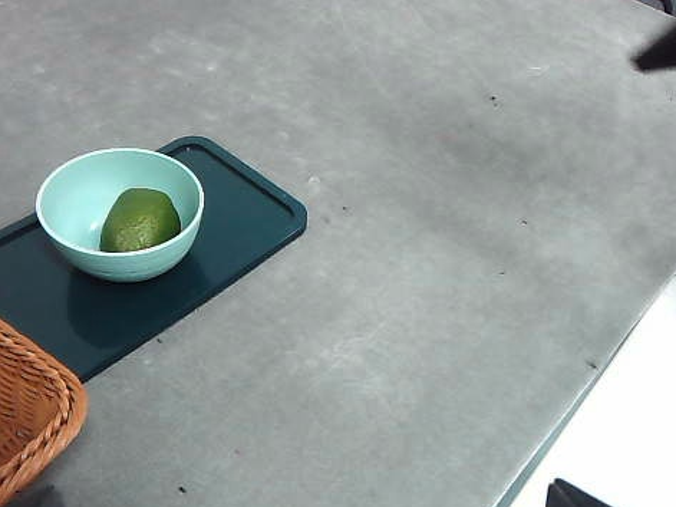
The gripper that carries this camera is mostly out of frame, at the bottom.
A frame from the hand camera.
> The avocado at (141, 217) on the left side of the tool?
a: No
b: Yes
b
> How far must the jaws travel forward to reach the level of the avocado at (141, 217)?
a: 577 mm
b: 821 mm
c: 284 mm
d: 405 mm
d
